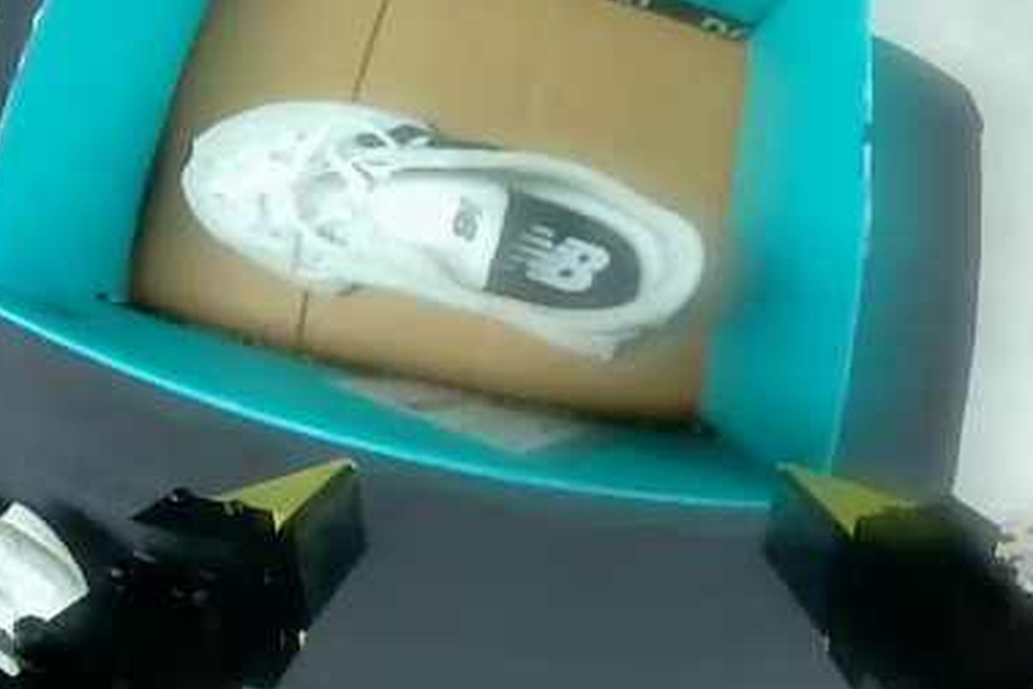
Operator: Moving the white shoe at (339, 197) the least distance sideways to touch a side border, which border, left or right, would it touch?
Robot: Left.
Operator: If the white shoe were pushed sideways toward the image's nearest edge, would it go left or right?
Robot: Left.
